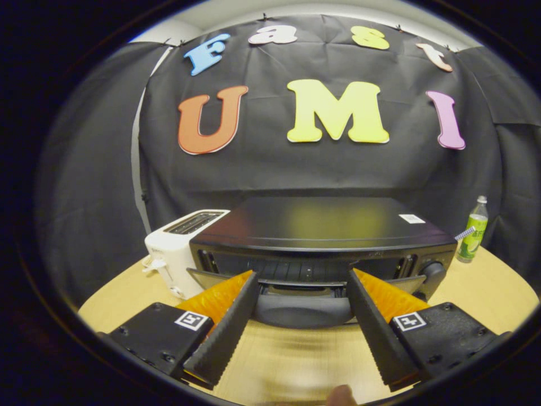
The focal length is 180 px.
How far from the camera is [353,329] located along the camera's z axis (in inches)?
7.52

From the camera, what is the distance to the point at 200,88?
57.2 cm

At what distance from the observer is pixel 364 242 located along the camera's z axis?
0.160 m

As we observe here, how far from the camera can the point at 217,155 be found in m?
0.593

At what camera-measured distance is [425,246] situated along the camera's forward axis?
12.9 cm

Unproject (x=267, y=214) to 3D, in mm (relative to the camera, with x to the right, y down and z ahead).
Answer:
(-4, 20, 274)

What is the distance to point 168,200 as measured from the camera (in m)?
0.669

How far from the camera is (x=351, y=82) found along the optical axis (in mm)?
482

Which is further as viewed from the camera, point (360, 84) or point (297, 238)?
point (360, 84)

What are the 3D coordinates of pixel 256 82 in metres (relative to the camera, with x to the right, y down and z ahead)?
(-0.084, -0.521, 0.540)

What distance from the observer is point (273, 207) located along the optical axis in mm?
309

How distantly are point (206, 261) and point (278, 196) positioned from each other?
393mm

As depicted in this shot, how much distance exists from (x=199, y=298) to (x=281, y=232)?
0.423ft

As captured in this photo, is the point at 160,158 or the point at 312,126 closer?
the point at 312,126

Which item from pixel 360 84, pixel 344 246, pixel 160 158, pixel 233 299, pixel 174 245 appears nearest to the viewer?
pixel 233 299

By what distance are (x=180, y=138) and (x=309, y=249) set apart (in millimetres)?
690

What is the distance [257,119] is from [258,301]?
59.8cm
